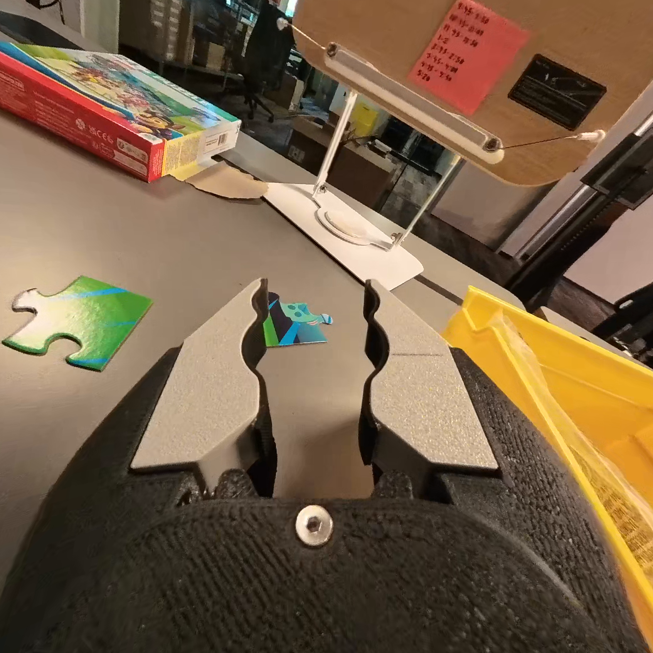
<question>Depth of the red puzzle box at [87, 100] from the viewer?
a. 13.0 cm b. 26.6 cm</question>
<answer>b</answer>
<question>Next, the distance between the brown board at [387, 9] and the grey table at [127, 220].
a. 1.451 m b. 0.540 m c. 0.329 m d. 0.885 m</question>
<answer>c</answer>
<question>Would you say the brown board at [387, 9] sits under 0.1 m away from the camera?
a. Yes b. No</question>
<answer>b</answer>
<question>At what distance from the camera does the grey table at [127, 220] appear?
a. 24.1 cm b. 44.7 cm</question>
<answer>a</answer>
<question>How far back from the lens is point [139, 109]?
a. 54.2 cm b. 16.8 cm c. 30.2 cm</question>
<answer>c</answer>
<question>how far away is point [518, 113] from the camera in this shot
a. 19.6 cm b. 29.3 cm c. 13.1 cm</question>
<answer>b</answer>
